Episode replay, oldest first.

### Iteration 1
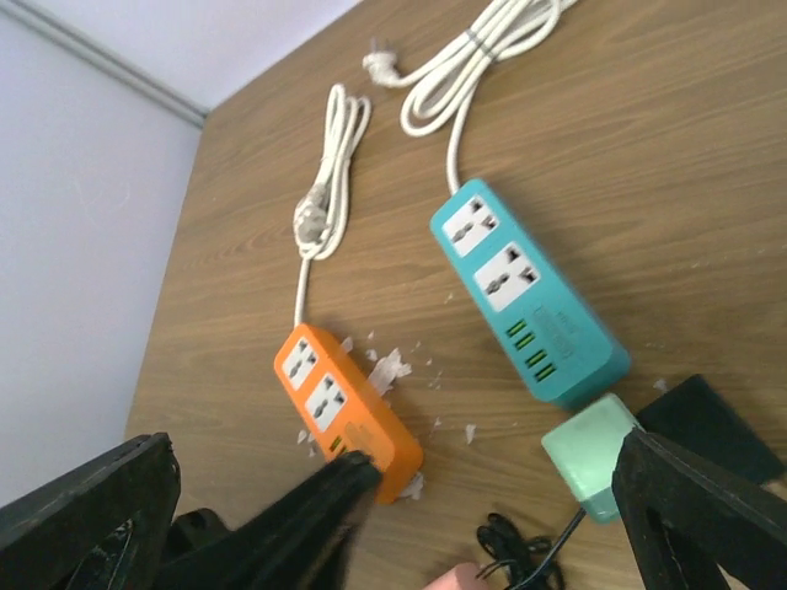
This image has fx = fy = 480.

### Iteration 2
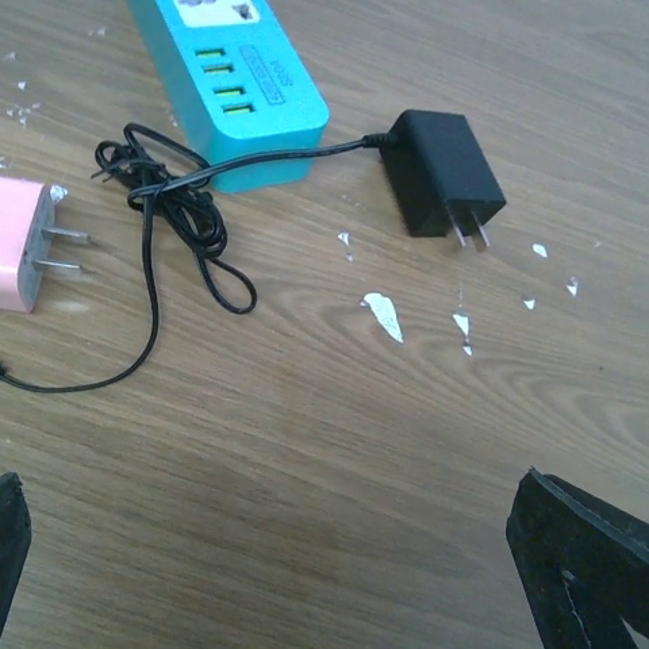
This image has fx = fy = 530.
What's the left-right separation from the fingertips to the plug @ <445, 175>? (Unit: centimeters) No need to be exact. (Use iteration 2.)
7 cm to the right
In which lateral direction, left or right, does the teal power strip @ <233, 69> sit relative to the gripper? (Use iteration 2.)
Left
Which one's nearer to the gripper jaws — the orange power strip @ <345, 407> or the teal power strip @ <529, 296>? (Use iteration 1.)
The teal power strip
